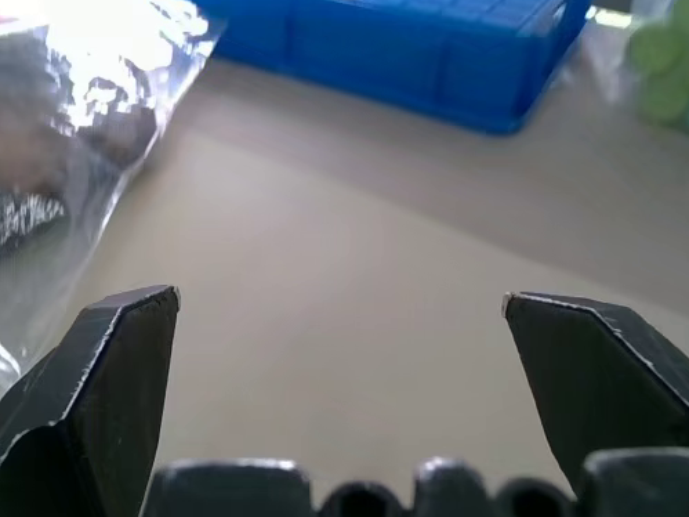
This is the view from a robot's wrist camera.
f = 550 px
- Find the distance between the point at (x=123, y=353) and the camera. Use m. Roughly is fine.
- around 0.07 m
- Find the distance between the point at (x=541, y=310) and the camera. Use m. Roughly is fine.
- around 0.09 m
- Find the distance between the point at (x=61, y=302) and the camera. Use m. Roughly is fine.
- around 0.19 m
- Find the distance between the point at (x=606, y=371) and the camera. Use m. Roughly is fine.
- around 0.07 m
